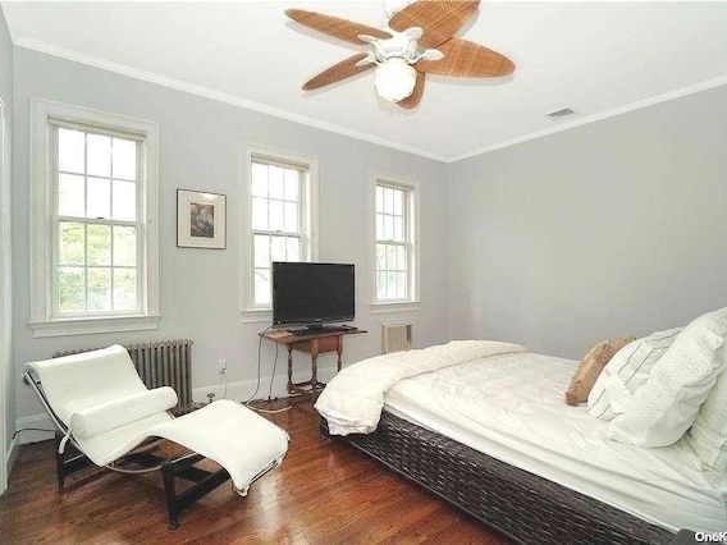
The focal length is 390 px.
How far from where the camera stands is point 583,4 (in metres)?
2.37

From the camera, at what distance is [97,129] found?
313cm

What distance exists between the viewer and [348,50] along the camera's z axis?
288 cm

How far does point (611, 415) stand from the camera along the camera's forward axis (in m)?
1.77

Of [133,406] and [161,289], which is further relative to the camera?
[161,289]

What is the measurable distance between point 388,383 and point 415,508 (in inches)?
27.1

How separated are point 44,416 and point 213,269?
161 cm

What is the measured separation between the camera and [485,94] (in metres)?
3.51

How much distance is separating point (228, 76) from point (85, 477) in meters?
3.07

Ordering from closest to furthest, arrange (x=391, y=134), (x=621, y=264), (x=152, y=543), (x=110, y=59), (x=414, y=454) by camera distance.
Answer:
(x=152, y=543) < (x=414, y=454) < (x=110, y=59) < (x=621, y=264) < (x=391, y=134)

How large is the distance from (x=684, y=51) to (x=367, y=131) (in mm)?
2840

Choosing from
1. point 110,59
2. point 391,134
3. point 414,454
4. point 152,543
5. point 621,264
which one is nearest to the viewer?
point 152,543

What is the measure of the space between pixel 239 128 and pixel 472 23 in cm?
227

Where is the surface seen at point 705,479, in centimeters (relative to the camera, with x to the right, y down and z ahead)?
(118, 71, 132)

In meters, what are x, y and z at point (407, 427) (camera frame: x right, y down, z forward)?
(0.26, 0.91, 2.28)

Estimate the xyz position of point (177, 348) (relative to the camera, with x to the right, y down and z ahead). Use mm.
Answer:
(-1561, 640, 3291)

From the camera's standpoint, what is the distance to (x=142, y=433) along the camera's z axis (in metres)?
2.07

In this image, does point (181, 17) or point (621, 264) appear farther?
point (621, 264)

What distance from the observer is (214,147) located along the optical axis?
3.61 metres

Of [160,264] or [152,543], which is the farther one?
[160,264]

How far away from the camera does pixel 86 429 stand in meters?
2.07

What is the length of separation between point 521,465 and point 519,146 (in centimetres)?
390

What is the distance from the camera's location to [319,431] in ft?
10.0
